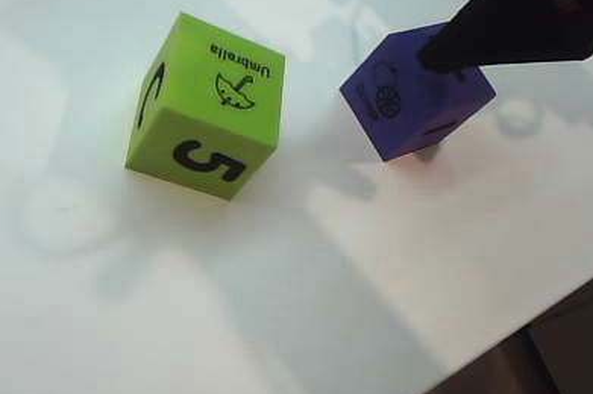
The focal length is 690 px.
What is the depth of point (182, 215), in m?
0.30
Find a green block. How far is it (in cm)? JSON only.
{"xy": [208, 108], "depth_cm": 26.6}
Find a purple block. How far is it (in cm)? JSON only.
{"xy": [407, 106], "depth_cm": 35.4}
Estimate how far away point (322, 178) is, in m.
0.35
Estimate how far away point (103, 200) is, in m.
0.29
